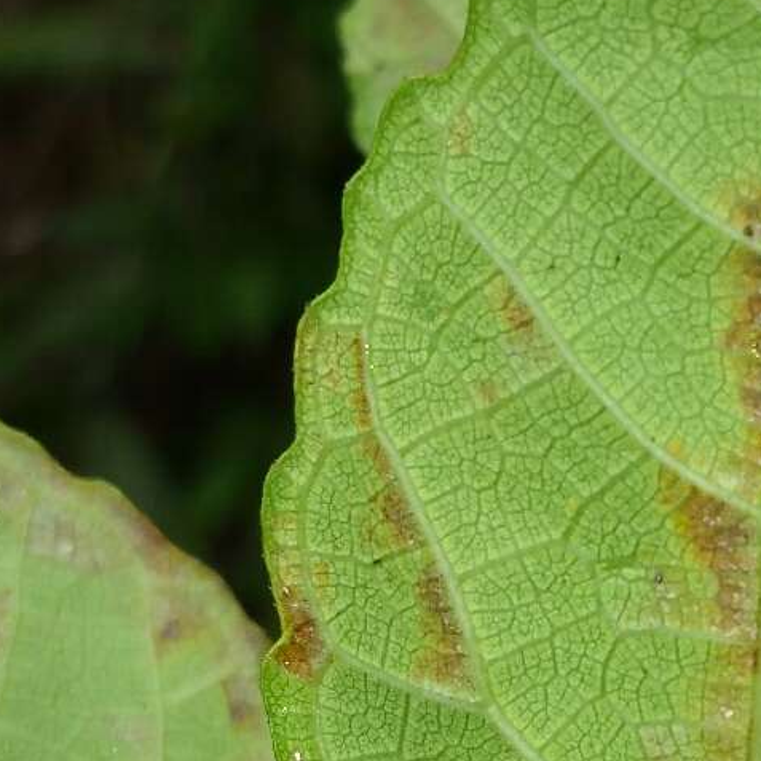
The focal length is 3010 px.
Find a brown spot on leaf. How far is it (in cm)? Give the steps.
Position in the image: (757, 340)
Endpoints: (747, 243), (760, 465)
Size in the image = √((760 - 747)² + (465 - 243)²) = 222 px
Real size ≈ 1.2 cm
Depth = focal length · real size / size in the image = 3010 · 1.2 / 222 = 16.3 cm
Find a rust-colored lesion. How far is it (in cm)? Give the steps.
Position in the image: (410, 543)
Endpoints: (354, 334), (449, 690)
Size in the image = √((449 - 354)² + (690 - 334)²) = 368 px
Real size ≈ 2.0 cm
Depth = focal length · real size / size in the image = 3010 · 2.0 / 368 = 16.4 cm
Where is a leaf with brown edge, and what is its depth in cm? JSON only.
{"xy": [760, 425], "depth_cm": 16.1}
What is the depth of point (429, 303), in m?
0.159
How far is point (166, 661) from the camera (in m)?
0.188
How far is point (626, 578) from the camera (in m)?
0.164
